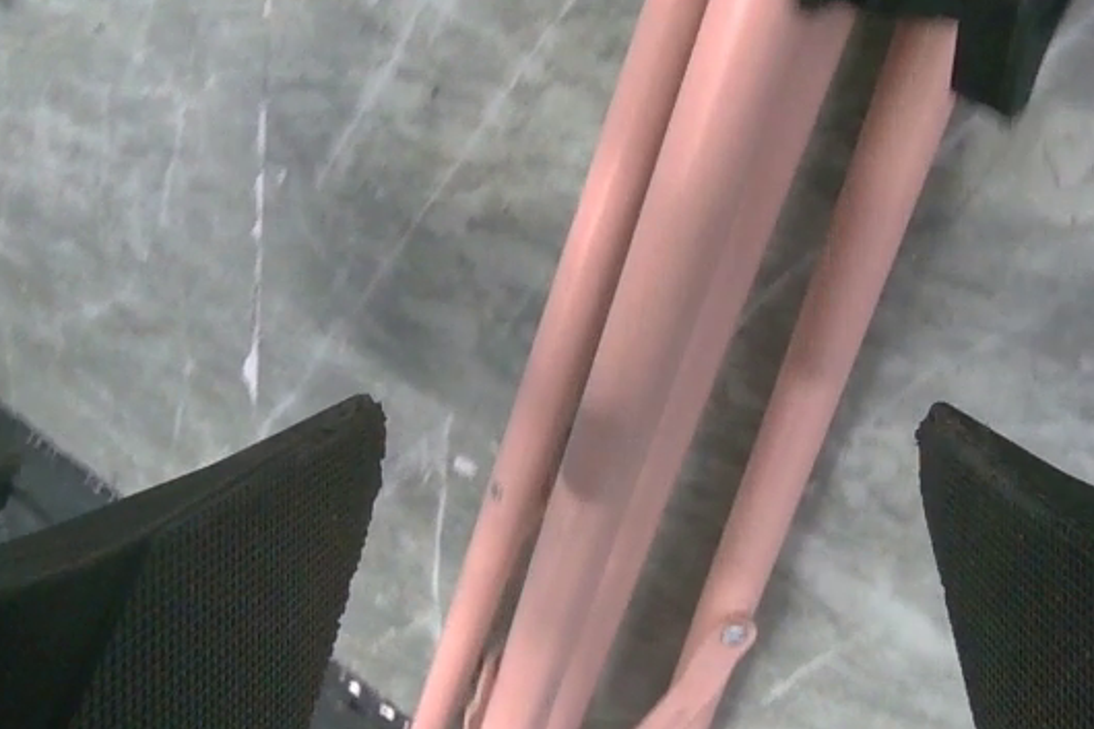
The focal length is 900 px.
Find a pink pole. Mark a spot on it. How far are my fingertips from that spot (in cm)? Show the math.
Where the fingertips would meet: at (646, 412), depth ≈ 14.9 cm
Pink pole: at (911, 102), depth ≈ 14.0 cm
Forward = object depth - fingertip depth = 14.0 - 14.9 = -0.9 cm
Right of the fingertips ≈ 4.2 cm
Down from the fingertips ≈ -4.9 cm
Total distance = √(forward² + right² + down²) = √((-0.9)² + 4.2² + (-4.9)²) = 6.5 cm
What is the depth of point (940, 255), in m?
0.172
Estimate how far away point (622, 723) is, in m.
0.273
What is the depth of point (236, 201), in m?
0.264
